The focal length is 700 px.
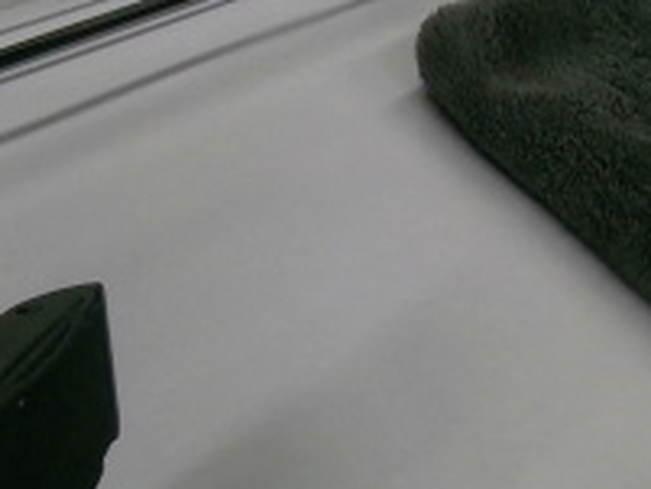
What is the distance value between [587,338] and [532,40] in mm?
84

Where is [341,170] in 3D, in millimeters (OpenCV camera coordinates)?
(4, -20, 187)

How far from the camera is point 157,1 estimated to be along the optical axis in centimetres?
21.5

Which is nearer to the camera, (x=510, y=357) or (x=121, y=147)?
(x=510, y=357)

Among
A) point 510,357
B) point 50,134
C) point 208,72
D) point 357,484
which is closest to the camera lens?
point 357,484

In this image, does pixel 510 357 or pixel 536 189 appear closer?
pixel 510 357

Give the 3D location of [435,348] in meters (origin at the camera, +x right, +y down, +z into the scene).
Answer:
(0.025, 0.024, 0.158)

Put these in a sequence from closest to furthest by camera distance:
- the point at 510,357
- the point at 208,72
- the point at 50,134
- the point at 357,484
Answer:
the point at 357,484
the point at 510,357
the point at 50,134
the point at 208,72

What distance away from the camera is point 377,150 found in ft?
0.63

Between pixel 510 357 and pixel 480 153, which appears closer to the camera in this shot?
pixel 510 357

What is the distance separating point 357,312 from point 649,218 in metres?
0.07

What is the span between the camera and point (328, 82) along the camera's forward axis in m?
0.21

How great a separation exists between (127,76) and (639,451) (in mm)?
161

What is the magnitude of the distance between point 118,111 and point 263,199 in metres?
0.05

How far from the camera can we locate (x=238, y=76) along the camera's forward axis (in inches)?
8.00

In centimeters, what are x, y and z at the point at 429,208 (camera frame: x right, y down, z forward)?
(2.7, -0.9, 18.2)

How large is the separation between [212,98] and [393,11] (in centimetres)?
7.3

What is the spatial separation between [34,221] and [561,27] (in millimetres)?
150

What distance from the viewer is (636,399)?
0.512ft

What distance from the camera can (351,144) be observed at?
193 millimetres

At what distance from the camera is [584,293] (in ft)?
0.57

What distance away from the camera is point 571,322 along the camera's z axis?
16.7cm

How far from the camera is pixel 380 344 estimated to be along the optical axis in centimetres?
15.7
